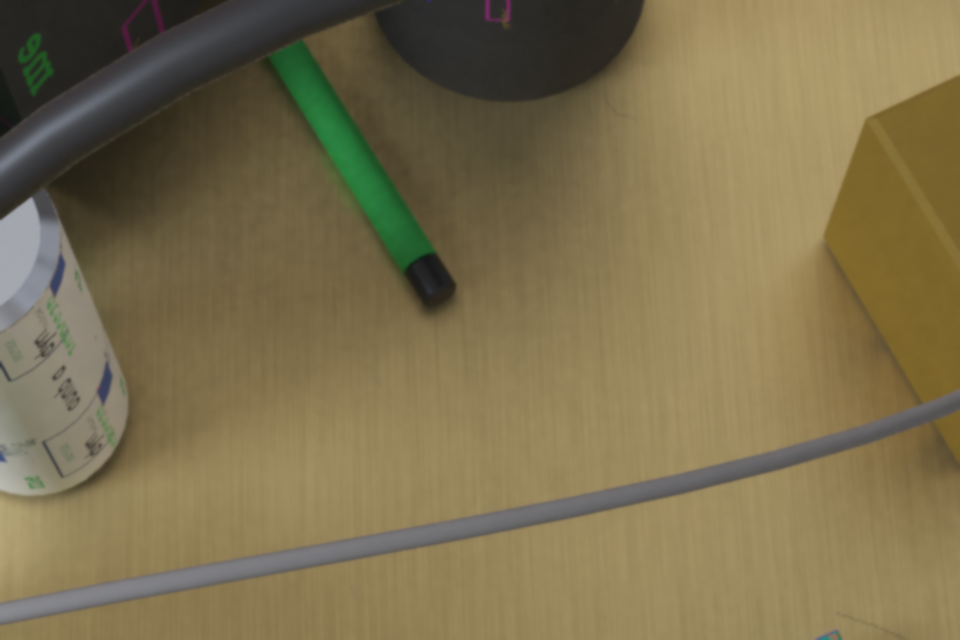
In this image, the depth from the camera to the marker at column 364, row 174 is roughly 71.7 centimeters.
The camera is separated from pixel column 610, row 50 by 73.5 centimeters.
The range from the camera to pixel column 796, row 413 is 70.4 centimeters.
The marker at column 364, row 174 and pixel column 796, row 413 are 14.7 centimeters apart.
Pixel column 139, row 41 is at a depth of 72.4 centimeters.
